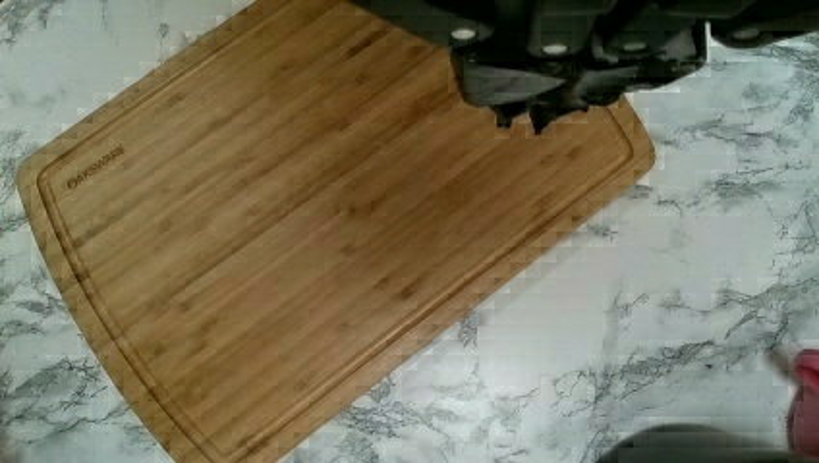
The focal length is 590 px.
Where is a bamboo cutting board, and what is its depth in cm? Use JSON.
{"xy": [319, 222], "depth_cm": 43.3}
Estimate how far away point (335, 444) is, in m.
0.405
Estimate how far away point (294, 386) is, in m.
0.408
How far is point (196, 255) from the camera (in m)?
0.431
